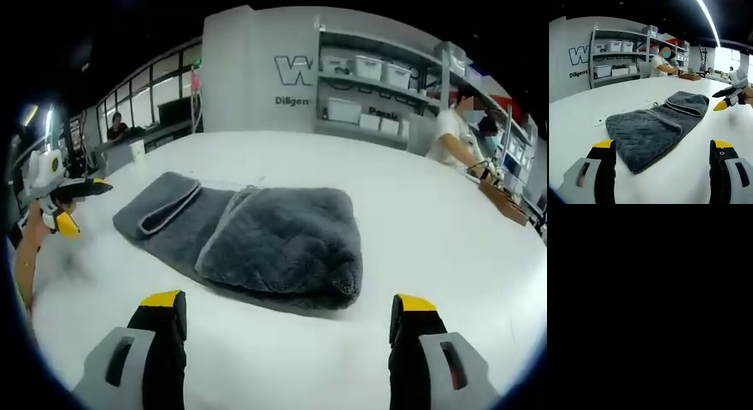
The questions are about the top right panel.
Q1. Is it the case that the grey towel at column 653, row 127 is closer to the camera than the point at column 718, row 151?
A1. no

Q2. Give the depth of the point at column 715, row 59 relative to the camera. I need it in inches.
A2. 160.9 in

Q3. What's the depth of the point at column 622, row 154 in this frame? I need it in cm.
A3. 15.1 cm

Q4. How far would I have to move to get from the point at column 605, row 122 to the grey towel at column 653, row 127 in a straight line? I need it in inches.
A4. 5.4 in

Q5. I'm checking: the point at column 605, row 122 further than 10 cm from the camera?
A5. yes

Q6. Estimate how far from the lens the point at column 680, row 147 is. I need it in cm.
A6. 18.3 cm

